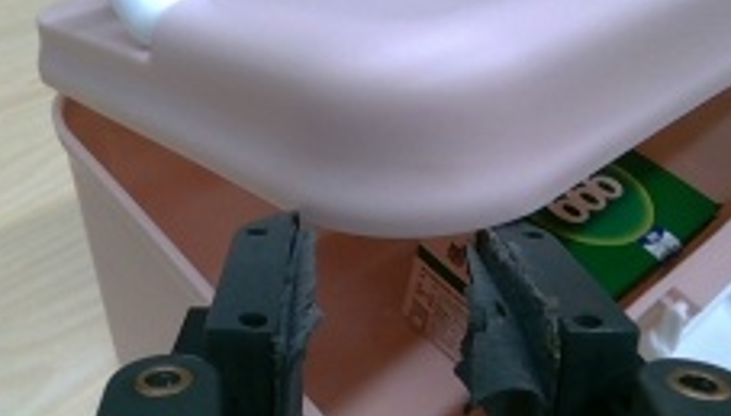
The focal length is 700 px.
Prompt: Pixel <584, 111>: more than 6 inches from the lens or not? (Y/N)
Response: N

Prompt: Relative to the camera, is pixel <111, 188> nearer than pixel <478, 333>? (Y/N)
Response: N

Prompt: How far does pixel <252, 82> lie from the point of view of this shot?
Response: Roughly 4.2 inches

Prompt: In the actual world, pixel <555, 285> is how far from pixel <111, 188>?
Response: Roughly 4.9 inches

